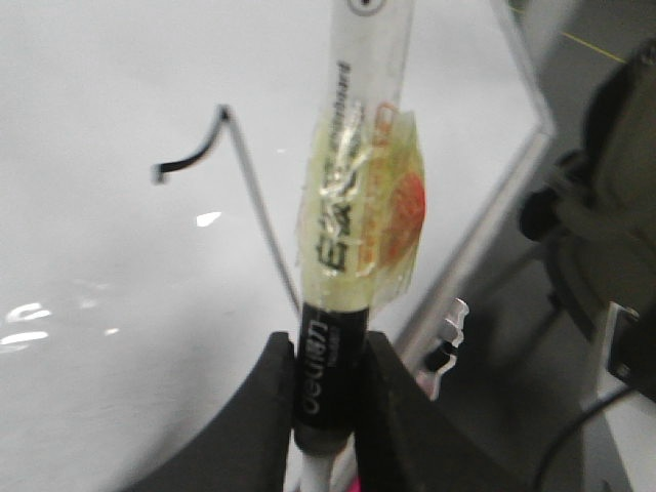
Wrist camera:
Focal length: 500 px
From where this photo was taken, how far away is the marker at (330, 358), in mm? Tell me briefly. 99mm.
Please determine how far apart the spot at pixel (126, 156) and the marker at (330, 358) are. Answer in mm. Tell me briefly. Around 100mm.
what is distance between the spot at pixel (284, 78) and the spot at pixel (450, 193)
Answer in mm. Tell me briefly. About 146mm apart.
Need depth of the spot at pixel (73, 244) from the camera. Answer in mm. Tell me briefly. 145mm from the camera.
